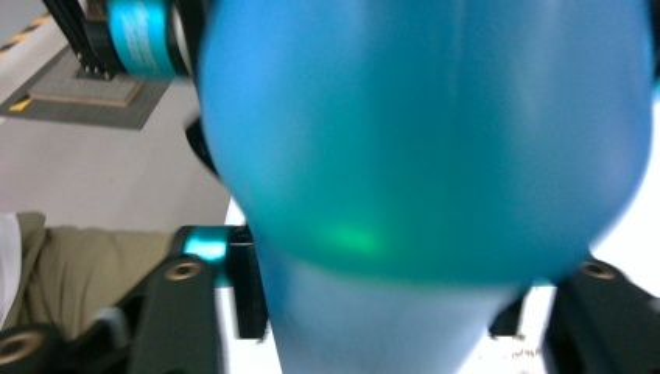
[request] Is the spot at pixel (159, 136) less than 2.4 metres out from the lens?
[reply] Yes.
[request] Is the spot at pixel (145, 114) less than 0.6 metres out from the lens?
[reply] No.
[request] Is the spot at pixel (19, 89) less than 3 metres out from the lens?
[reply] Yes.
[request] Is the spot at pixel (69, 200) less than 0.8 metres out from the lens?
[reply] No.
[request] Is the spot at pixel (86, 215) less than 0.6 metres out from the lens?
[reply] No.
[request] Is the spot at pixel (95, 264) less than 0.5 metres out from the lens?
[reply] Yes.
